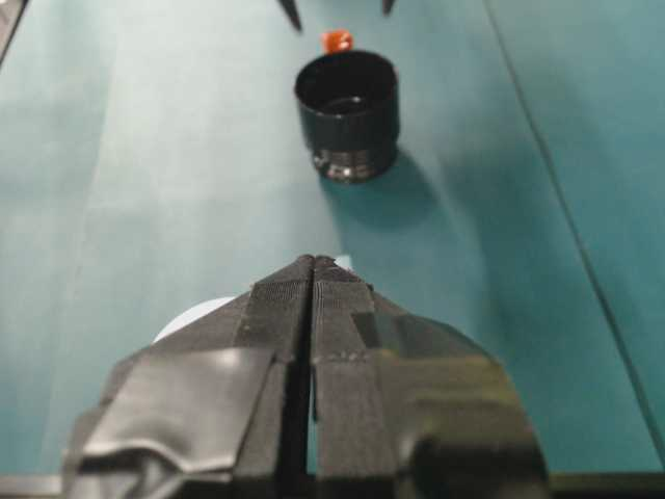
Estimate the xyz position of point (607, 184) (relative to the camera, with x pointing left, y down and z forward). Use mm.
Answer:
(-181, -66, 447)

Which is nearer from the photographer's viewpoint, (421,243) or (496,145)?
(421,243)

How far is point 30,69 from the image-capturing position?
1.980ft

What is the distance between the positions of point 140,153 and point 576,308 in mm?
348

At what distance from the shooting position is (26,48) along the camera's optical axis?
2.051 ft

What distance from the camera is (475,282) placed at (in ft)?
1.344

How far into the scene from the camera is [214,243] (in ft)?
1.481

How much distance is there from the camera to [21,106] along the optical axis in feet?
1.871

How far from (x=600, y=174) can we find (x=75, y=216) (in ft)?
1.252

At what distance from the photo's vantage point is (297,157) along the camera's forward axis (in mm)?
493

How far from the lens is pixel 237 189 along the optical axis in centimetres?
48.0

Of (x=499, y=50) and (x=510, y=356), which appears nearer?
(x=510, y=356)

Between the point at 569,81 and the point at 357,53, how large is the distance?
0.177 m

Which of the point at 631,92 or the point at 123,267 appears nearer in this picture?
the point at 123,267

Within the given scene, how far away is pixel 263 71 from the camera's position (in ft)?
1.842

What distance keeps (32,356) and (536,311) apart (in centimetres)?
31.7

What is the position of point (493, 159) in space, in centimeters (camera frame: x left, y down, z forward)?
(-10.6, -8.7, 47.1)

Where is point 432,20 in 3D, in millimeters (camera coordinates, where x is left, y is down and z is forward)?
(-78, -232, 578)

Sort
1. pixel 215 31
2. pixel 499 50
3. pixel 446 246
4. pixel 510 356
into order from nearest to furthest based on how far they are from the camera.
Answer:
pixel 510 356 → pixel 446 246 → pixel 499 50 → pixel 215 31

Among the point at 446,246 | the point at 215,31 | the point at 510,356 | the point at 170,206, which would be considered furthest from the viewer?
the point at 215,31

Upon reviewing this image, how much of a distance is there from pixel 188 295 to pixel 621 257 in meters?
0.280

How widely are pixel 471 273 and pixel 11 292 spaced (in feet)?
1.024

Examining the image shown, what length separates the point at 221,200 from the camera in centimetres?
47.5
